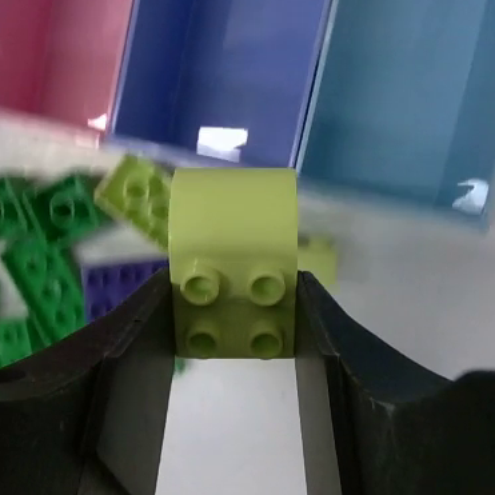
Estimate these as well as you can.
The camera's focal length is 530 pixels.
Prompt: Would lifting the light blue tray at pixel (x=444, y=34) straight up in the picture leave it on the right side of the image?
Response: yes

Prompt: To move the light blue tray at pixel (x=444, y=34) off the picture by the shortest route, should it be slid left or right?
Response: right

